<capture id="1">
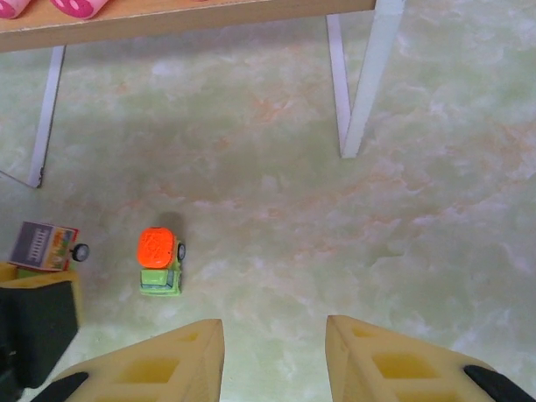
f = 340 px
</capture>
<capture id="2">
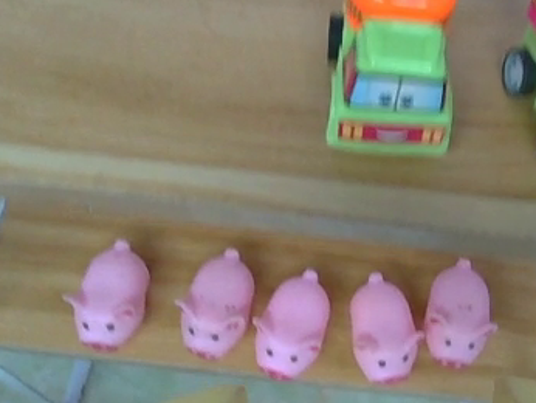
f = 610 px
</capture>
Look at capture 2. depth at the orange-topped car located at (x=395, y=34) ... 5 inches
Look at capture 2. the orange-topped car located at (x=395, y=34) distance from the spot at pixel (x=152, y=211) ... 3 inches
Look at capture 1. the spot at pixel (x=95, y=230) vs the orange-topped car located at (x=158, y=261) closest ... The orange-topped car located at (x=158, y=261)
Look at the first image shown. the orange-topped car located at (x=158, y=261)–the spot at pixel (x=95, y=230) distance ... 3 inches
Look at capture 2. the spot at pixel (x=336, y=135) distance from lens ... 6 inches
